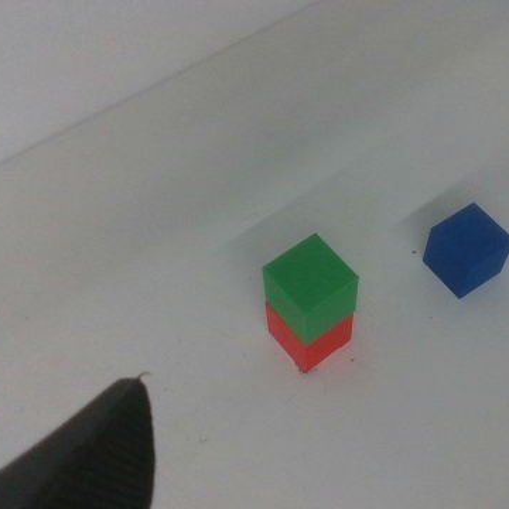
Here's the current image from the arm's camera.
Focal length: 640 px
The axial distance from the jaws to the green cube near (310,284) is 0.316 meters.
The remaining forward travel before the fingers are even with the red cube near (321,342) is 0.343 meters.
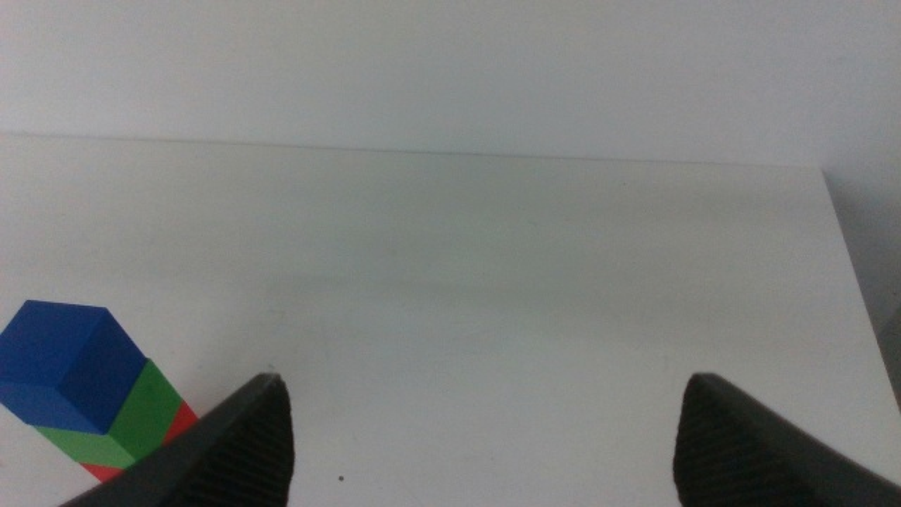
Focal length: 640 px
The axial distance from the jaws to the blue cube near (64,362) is 0.183 meters.
